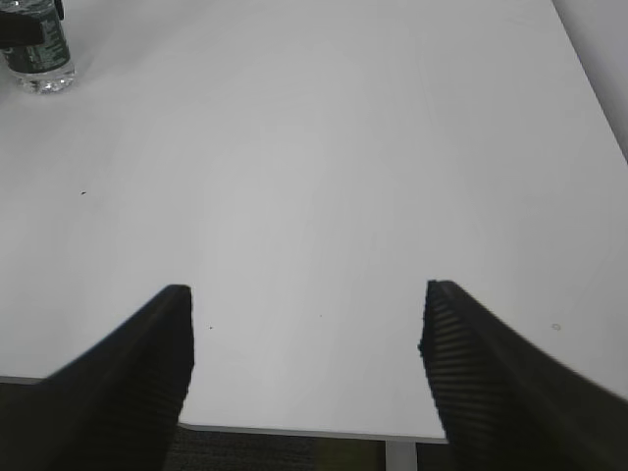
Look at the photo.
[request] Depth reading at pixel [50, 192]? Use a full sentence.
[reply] From the viewpoint of this photo, pixel [50, 192] is 17.1 inches away.
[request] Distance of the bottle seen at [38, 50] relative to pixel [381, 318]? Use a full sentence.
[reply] In the real scene, pixel [381, 318] and the bottle seen at [38, 50] are separated by 15.4 inches, point to point.
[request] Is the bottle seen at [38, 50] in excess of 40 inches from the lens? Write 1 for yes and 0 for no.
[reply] 0
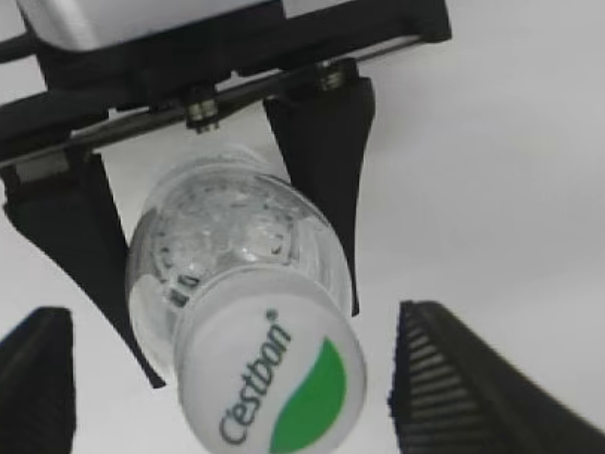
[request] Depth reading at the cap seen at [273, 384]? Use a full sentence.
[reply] From the viewpoint of this photo, the cap seen at [273, 384] is 4.6 inches away.
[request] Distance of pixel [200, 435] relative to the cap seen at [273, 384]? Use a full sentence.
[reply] In the real scene, the cap seen at [273, 384] and pixel [200, 435] are separated by 0.6 inches, point to point.
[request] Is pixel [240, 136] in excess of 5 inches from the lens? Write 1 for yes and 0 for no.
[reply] 1
